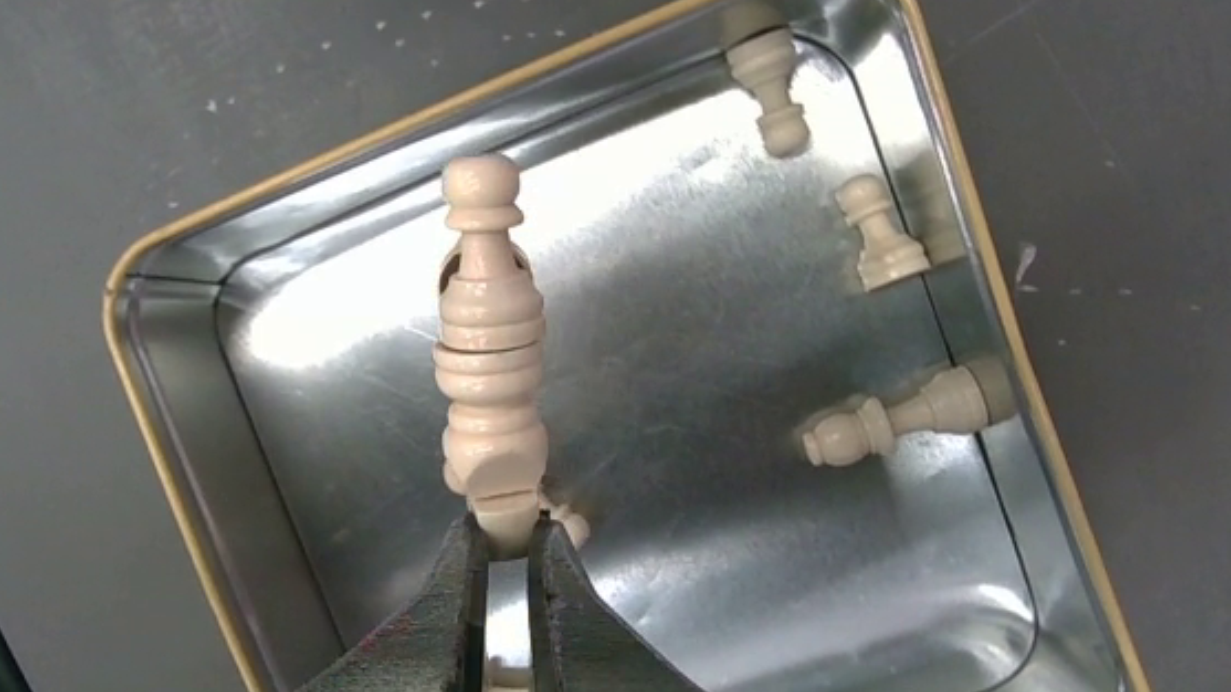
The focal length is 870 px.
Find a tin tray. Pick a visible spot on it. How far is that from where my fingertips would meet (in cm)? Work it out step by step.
Where the fingertips would meet: at (515, 547), depth ≈ 14.9 cm
Tin tray: at (922, 582), depth ≈ 22.8 cm
Forward = object depth - fingertip depth = 22.8 - 14.9 = 7.9 cm
Right of the fingertips ≈ 10.6 cm
Down from the fingertips ≈ 2.0 cm
Straight-line distance = sqrt(forward^2 + right^2 + down^2) = sqrt(7.9^2 + 10.6^2 + 2.0^2) = 13.4 cm
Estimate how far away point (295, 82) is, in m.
0.23
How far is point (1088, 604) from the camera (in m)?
0.18
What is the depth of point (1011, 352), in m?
0.17
